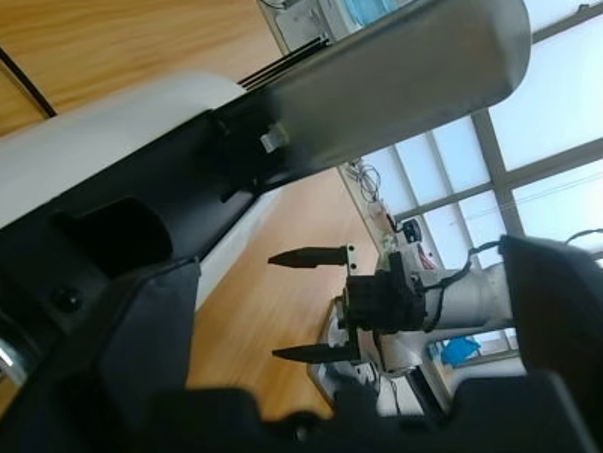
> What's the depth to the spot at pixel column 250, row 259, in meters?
It's about 0.608 m away.
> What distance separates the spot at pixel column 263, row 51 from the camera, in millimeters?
That's 863 mm.
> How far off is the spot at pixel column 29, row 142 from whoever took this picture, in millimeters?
About 168 mm from the camera.
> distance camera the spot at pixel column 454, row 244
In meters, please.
The spot at pixel column 454, row 244 sits about 2.804 m away.
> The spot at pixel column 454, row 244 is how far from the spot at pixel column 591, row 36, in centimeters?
Roughly 126.1 cm in a straight line.
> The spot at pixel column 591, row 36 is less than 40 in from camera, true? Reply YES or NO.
NO
